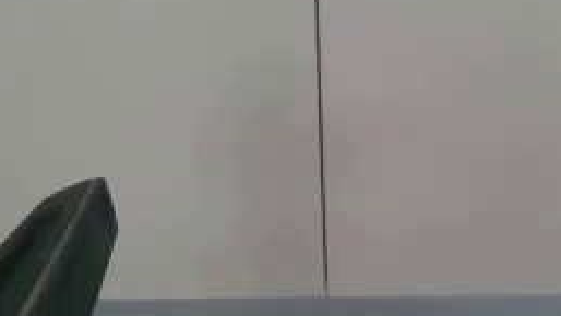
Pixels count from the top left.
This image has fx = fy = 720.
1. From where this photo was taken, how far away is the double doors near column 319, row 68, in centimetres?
71 centimetres
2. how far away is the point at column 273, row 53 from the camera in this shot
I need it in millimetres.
700 millimetres
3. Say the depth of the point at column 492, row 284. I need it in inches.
34 inches
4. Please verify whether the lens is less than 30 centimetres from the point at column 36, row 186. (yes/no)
No
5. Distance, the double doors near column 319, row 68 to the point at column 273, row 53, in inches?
2 inches
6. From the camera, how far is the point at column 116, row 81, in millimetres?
723 millimetres
